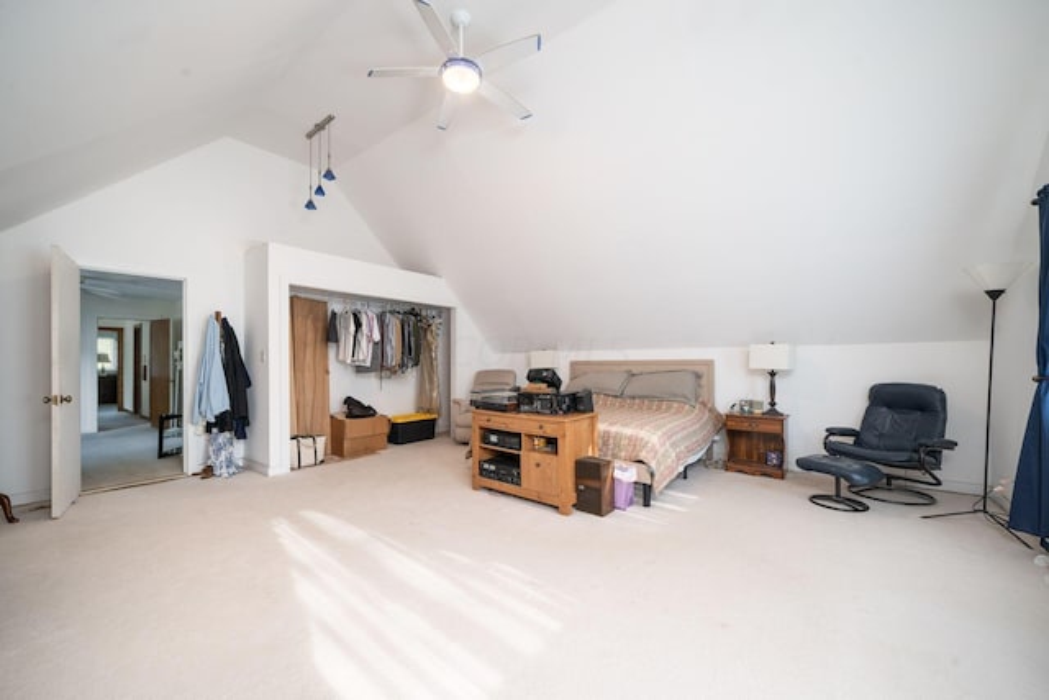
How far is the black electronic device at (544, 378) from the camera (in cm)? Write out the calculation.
Endpoints: (526, 374), (562, 383)
Physical size ≈ 32.5 cm
Size in pixels = √((562 − 526)² + (383 − 374)²) = 37 px
Focal length ≈ 420 px
Depth = focal length × physical size / size in pixels = 420 × 32.5 / 37 = 368.9 cm
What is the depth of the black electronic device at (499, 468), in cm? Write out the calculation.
Endpoints: (478, 469), (520, 469)
Physical size ≈ 35.9 cm
Size in pixels = 520 − 478 = 42 px
Depth = focal length × physical size / size in pixels = 420 × 35.9 / 42 = 359.0 cm
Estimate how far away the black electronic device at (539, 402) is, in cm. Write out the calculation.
Endpoints: (518, 402), (559, 403)
Physical size ≈ 33.7 cm
Size in pixels = √((559 − 518)² + (403 − 402)²) = 41 px
Depth = focal length × physical size / size in pixels = 420 × 33.7 / 41 = 345.2 cm
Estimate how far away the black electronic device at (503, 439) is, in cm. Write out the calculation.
Endpoints: (480, 436), (521, 442)
Physical size ≈ 35.0 cm
Size in pixels = √((521 − 480)² + (442 − 436)²) = 41 px
Depth = focal length × physical size / size in pixels = 420 × 35.0 / 41 = 358.5 cm
